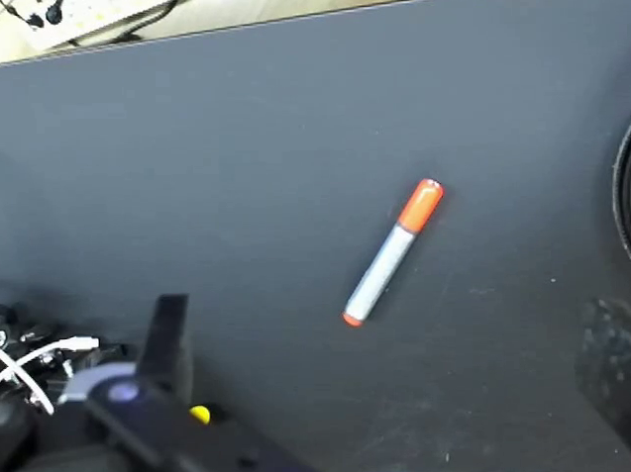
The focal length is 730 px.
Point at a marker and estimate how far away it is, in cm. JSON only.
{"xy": [429, 191], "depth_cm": 51.8}
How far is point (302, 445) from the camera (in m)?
0.649
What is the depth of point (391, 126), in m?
0.524
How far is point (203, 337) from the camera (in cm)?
63.7
